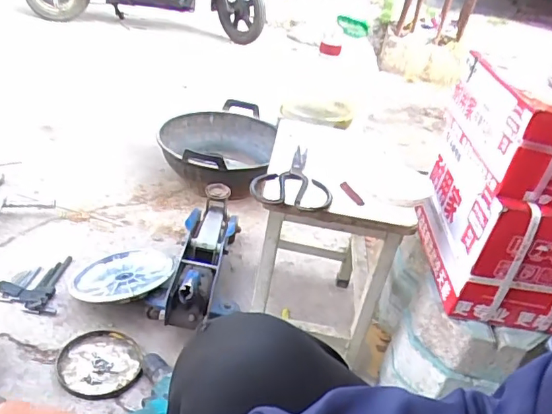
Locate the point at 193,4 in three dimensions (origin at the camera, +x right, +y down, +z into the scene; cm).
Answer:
(-40.6, -99.2, 256.0)

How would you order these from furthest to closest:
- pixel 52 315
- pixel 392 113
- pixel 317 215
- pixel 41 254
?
1. pixel 392 113
2. pixel 41 254
3. pixel 52 315
4. pixel 317 215

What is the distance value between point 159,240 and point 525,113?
2.687 feet

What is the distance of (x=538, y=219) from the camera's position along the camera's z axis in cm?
72.9

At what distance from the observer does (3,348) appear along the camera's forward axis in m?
0.88

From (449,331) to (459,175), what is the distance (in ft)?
0.85

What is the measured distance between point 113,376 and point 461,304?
23.06 inches

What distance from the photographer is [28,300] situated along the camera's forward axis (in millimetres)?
972

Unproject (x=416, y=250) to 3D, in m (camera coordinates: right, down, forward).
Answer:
(0.274, 0.086, 1.026)

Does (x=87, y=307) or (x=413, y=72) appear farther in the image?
(x=413, y=72)

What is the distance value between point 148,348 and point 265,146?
2.644ft

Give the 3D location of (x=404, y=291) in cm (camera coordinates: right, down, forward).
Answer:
(25.7, 17.0, 104.6)

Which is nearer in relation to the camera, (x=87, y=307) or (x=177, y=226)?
(x=87, y=307)

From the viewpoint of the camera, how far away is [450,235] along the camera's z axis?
872mm

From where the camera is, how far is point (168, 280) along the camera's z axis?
0.99m

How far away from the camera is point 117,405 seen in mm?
820

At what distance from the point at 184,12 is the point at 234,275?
6.011ft

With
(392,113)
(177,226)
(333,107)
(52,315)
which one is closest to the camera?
(52,315)

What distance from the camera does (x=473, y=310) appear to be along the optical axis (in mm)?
801

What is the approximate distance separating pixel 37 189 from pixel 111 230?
23.5cm

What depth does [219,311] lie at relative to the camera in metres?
0.97

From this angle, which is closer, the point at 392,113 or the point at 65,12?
the point at 392,113

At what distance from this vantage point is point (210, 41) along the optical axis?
110.08 inches
